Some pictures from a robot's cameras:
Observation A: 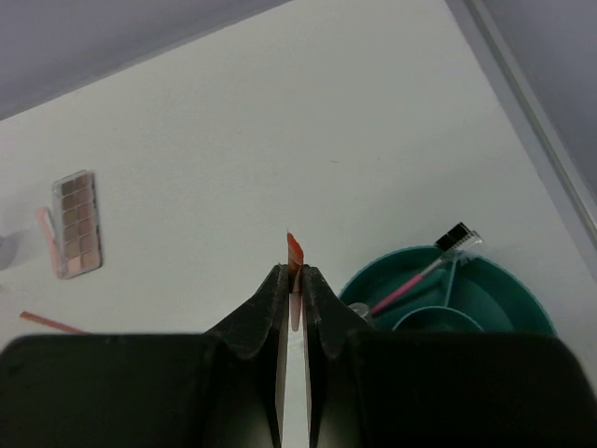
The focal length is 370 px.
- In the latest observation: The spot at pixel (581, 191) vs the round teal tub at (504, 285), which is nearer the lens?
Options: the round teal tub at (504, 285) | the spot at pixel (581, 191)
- the round teal tub at (504, 285)
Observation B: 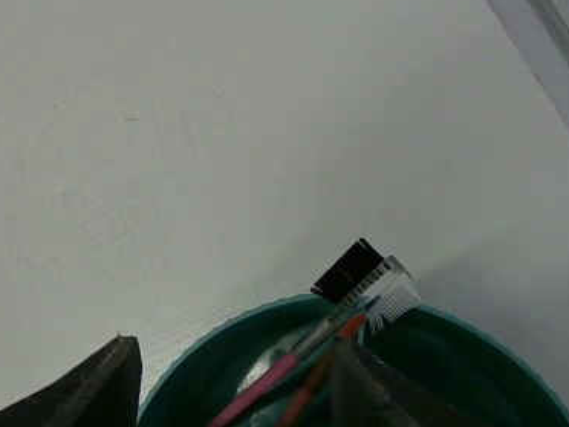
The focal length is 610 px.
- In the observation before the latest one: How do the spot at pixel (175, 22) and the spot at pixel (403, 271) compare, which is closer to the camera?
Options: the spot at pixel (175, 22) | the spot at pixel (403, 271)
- the spot at pixel (403, 271)
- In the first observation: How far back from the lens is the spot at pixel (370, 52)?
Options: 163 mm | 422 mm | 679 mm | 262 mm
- 422 mm
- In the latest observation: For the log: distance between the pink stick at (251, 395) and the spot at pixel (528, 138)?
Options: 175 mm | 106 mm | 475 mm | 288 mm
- 175 mm
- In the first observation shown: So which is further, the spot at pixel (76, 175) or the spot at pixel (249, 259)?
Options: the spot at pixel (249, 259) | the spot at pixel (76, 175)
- the spot at pixel (76, 175)
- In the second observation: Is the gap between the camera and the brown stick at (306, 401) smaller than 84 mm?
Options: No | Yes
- No
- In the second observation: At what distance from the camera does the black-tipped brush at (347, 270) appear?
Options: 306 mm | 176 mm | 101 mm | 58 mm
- 176 mm
